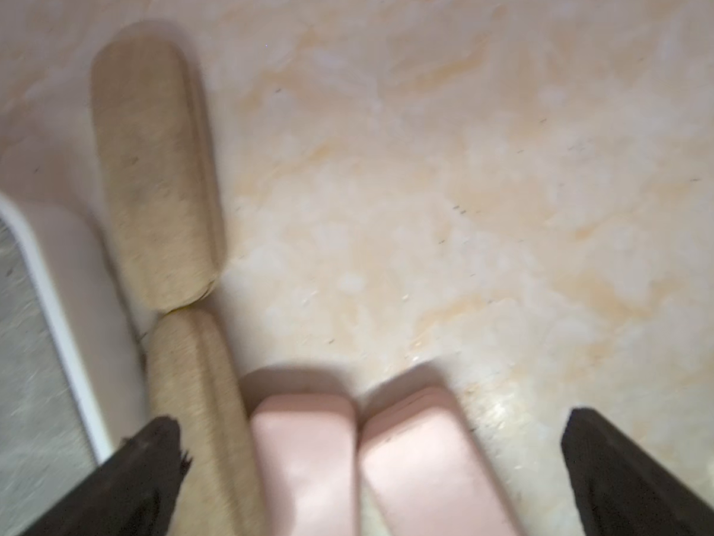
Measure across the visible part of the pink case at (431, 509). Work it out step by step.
Physical size ≈ 6.8 cm
Edge pixels: (391, 530), (493, 479)
Apparent size = √((493 − 391)² + (530 − 479)²) = 114 px
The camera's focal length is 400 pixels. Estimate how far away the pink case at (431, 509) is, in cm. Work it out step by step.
Distance from the camera = focal length × physical size / apparent size = 400 × 6.8 / 114 = 23.9 cm
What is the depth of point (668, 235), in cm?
25.9
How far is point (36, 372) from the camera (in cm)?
21.5
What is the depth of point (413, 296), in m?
0.270
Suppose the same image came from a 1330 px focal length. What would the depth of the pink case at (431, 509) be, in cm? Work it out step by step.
Distance from the camera = focal length × physical size / apparent size = 1330 × 6.8 / 114 = 79.3 cm
